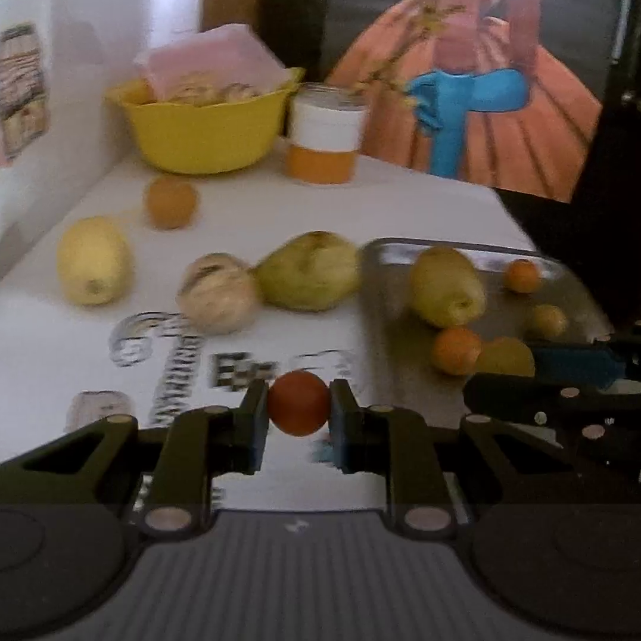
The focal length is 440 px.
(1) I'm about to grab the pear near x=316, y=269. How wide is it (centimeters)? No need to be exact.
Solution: Approximately 7 centimeters.
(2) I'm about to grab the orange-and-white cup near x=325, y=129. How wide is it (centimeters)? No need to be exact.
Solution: Approximately 8 centimeters.
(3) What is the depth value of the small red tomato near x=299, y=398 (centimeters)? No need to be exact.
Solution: 15 centimeters.
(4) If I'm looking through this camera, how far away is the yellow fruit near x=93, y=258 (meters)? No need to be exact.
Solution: Its depth is about 0.25 meters.
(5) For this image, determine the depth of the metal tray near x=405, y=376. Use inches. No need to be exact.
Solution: Looks like 10 inches.
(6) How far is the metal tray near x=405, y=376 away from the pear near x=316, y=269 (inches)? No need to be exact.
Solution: Straight line: 3 inches.
